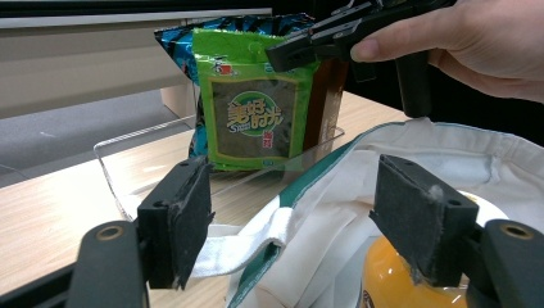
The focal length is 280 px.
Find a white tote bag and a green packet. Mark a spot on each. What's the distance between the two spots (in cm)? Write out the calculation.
White tote bag: pixel (291, 259), depth ≈ 26.0 cm
Green packet: pixel (255, 99), depth ≈ 27.1 cm
Offset across the image ≈ 15.6 cm
Depth offset = 27.1 − 26.0 = 1.1 cm
Total distance = √(offset across the image² + depth offset²) = √(15.6² + 1.1²) = 15.6 cm
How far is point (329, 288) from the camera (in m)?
0.248
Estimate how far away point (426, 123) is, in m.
0.254
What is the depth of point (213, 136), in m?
0.291
